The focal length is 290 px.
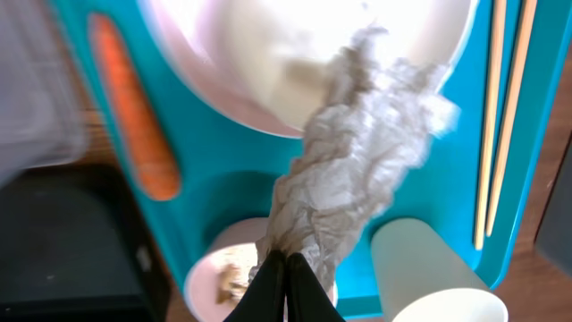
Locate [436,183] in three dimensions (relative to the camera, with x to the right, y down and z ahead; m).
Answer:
(0.122, 0.018, 0.236)

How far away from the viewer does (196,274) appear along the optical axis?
229mm

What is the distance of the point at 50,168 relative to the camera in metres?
0.229

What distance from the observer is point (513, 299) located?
1.003 ft

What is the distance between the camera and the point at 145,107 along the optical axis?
0.194m

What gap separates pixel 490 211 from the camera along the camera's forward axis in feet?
0.803

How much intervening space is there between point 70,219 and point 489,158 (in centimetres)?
35.3

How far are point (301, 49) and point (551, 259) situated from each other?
11.23 inches

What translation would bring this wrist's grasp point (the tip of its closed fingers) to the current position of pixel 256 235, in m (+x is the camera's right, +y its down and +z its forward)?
(-0.022, 0.020, 0.117)

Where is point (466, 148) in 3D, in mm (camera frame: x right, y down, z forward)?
(138, -11, 221)

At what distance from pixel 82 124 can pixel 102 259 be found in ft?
0.455

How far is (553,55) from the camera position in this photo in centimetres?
18.0

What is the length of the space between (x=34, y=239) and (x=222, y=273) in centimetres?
17.8

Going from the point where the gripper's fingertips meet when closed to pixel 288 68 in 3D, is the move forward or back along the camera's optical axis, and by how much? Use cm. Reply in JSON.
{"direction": "forward", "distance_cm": 9.5}

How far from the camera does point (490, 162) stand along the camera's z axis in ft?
0.730

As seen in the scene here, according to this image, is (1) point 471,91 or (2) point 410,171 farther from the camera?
(2) point 410,171

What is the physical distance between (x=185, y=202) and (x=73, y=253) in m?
0.131

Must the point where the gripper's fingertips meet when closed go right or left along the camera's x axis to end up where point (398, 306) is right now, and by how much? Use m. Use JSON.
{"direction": "right", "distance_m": 0.073}

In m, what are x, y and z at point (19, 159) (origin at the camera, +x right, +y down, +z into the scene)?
(-0.210, -0.002, 0.225)

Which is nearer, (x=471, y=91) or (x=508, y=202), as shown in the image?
(x=471, y=91)

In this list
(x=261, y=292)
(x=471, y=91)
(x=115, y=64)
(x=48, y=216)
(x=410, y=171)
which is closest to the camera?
(x=261, y=292)

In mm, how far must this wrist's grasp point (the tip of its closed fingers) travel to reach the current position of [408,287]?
132

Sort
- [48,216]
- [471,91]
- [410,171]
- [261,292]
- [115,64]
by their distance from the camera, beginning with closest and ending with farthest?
[261,292], [115,64], [471,91], [410,171], [48,216]

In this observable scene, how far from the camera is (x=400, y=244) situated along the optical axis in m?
0.223

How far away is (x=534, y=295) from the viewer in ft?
0.995

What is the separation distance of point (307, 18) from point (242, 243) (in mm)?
155

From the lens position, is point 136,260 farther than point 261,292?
Yes
